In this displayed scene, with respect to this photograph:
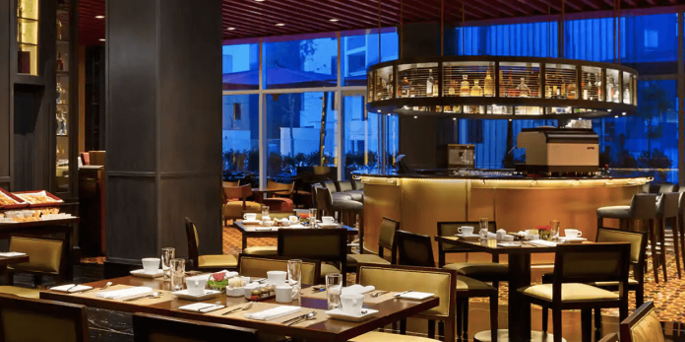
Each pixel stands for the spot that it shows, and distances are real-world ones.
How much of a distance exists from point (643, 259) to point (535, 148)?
3.54 m

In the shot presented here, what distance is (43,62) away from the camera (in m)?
8.97

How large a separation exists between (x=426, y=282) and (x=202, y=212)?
5.31 metres

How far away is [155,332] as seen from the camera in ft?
9.15

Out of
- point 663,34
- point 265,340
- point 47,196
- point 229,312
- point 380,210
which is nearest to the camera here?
point 229,312

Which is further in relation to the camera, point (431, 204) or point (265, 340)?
point (431, 204)

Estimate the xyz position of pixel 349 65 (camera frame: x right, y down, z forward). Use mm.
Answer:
(150, -2139, 15437)

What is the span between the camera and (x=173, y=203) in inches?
339

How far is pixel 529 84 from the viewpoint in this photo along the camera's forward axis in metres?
9.00

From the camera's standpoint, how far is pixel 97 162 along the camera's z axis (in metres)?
10.2

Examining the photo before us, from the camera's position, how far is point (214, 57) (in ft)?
29.7

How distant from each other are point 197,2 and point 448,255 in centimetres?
418

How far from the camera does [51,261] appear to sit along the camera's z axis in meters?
5.35

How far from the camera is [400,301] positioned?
11.8ft

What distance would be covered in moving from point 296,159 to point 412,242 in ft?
36.5

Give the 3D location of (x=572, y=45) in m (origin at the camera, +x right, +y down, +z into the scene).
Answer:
(4.03, -2.19, 13.32)

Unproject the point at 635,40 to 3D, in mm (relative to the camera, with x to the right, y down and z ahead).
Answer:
(5009, -2223, 12999)

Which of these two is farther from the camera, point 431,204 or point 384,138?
point 384,138

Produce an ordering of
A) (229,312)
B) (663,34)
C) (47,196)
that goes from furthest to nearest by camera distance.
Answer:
1. (663,34)
2. (47,196)
3. (229,312)

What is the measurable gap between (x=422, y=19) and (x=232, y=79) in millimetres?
5268

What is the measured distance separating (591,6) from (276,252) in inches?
296

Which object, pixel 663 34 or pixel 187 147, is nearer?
pixel 187 147

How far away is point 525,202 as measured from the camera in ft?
28.0
